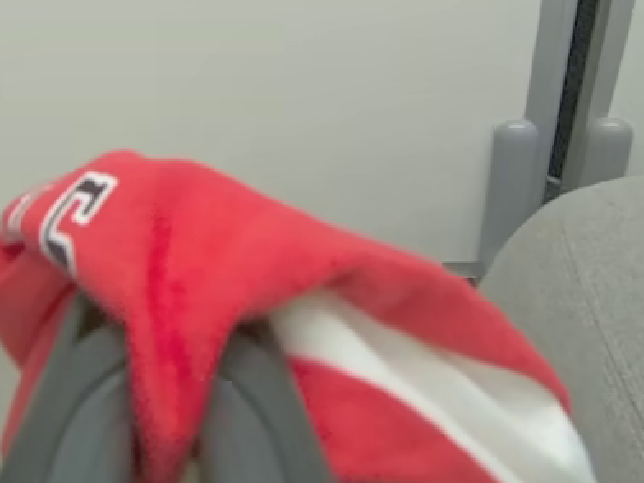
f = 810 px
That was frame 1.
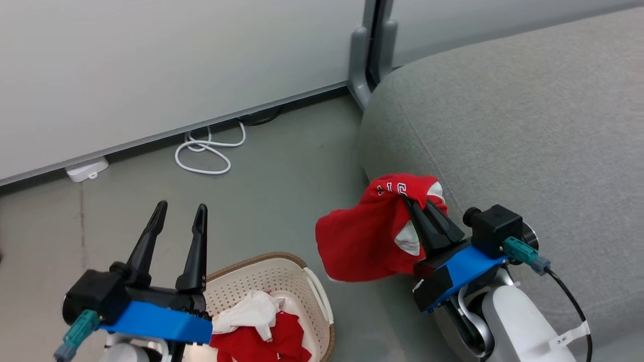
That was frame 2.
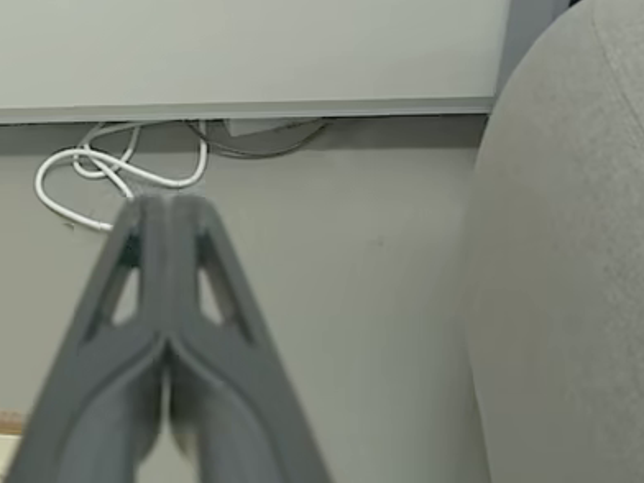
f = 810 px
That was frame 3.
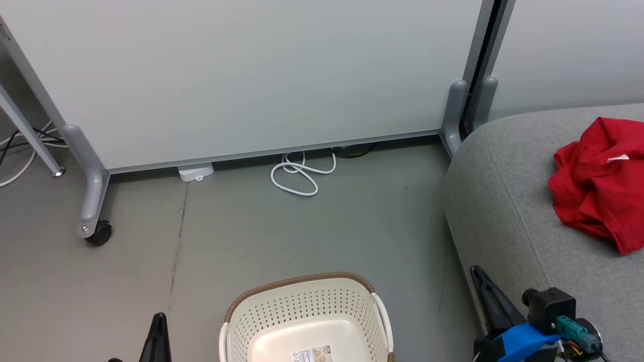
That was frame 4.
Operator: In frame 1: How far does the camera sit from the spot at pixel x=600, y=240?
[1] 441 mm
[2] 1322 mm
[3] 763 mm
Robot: 1
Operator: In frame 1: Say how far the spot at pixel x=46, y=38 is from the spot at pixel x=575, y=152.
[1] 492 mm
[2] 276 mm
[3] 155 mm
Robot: 1
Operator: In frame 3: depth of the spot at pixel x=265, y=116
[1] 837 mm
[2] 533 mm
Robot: 1
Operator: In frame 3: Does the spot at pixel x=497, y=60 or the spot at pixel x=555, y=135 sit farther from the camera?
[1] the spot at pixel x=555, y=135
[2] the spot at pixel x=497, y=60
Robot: 2
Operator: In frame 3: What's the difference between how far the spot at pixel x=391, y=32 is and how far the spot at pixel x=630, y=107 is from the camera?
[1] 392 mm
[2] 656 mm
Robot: 1
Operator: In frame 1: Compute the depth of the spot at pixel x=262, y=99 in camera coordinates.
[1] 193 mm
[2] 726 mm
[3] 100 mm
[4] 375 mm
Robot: 2
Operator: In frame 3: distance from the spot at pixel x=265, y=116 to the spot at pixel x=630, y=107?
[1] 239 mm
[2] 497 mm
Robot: 2
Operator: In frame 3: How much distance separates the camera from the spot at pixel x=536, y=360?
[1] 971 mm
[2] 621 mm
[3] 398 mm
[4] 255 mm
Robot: 3
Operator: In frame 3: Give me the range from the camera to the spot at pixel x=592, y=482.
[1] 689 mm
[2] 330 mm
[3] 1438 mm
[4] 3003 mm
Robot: 2
